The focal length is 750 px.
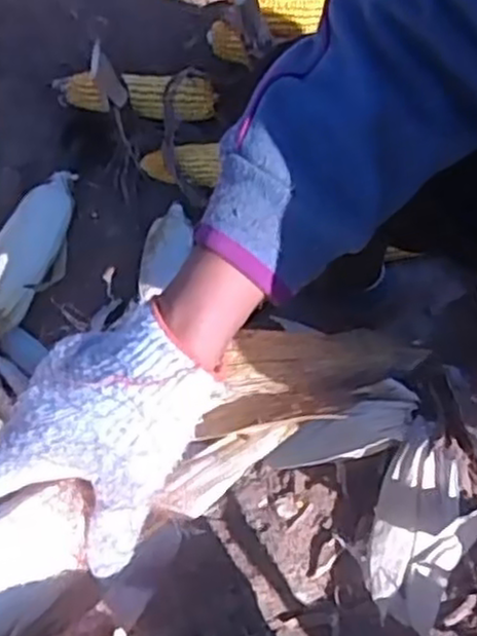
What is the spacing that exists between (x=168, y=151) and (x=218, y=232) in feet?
1.786

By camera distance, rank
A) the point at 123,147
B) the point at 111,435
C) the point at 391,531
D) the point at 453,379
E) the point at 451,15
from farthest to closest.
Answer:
the point at 123,147 → the point at 453,379 → the point at 391,531 → the point at 111,435 → the point at 451,15

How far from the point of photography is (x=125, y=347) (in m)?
0.367

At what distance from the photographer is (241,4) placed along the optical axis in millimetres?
762

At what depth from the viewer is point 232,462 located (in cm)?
41.5

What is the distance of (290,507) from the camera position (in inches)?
30.48

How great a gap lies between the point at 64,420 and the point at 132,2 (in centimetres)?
71.6

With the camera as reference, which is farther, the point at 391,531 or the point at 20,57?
the point at 20,57

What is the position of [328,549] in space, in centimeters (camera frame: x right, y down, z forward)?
(9.2, 23.5, 75.3)

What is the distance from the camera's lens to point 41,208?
881 millimetres

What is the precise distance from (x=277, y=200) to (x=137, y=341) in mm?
96

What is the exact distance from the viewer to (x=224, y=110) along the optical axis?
3.034ft

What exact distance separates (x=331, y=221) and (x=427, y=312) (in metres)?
0.492

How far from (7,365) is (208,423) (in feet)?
1.684

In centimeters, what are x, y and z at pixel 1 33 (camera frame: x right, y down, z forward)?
(-28.4, -34.6, 93.4)

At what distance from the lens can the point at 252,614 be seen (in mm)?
764

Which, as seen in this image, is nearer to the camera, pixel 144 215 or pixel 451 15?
pixel 451 15

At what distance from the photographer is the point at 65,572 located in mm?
373

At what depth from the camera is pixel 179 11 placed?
3.062ft

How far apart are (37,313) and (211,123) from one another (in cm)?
30.8

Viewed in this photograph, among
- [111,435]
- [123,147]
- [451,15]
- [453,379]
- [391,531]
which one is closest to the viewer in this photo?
[451,15]

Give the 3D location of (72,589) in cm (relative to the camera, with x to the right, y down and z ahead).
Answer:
(-8.0, 13.3, 37.7)

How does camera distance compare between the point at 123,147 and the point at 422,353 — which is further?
the point at 123,147
